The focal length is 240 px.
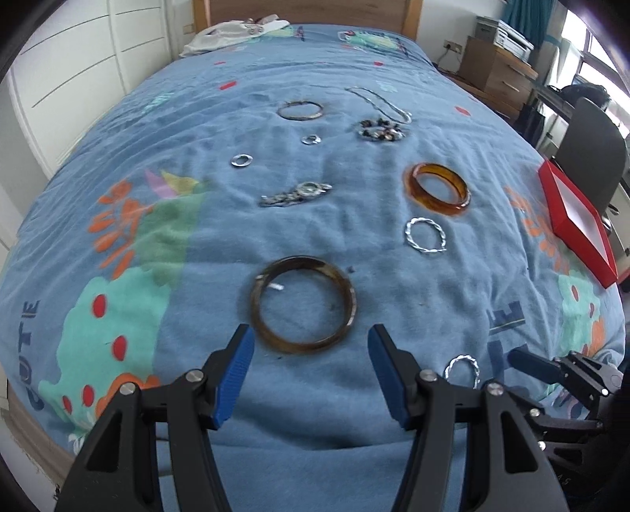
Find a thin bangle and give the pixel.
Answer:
(284, 112)

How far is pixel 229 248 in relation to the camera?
0.620 feet

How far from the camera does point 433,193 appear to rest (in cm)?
22.6

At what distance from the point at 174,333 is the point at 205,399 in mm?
108

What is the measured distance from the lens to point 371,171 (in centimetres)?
23.9

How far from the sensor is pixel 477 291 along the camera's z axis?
0.17 m

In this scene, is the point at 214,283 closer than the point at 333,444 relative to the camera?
No

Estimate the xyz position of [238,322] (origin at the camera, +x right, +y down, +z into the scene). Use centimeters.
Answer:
(-5.1, 4.0, 16.1)

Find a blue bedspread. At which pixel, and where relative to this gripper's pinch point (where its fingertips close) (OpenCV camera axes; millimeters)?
[354, 394], offset (28, 47, 6)

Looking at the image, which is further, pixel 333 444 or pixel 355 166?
pixel 355 166

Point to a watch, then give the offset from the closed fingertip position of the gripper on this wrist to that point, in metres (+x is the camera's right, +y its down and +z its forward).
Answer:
[299, 193], offset (-0.011, -0.103, 0.092)

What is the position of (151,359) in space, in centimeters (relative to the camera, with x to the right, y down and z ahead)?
(-11.8, 6.9, 13.9)

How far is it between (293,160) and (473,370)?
0.27 meters

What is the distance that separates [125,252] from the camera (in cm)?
18.4

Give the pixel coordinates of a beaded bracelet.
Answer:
(380,132)

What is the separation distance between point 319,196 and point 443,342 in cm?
16.7

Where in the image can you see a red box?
(559,232)

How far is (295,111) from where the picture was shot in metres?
0.31

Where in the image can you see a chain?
(386, 102)

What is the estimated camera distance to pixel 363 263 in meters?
0.19

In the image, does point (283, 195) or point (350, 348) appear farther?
point (283, 195)

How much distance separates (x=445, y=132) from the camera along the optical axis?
0.31 m

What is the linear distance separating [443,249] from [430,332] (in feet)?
0.26
